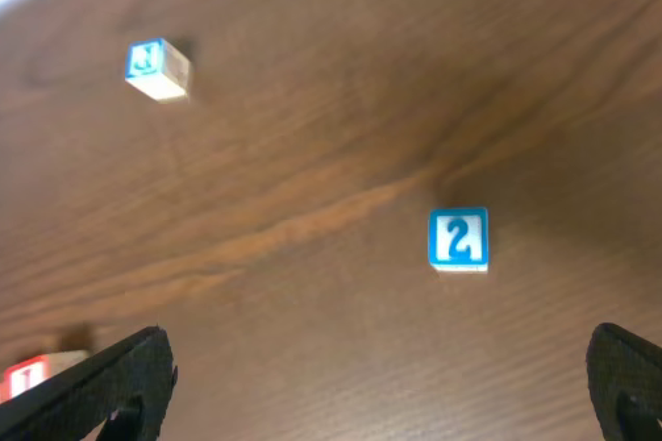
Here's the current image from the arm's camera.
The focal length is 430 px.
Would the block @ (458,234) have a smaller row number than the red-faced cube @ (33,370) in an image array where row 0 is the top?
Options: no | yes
yes
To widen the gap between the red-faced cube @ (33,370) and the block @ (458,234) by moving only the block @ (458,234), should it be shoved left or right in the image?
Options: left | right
right
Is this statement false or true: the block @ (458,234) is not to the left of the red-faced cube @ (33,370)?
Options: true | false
true
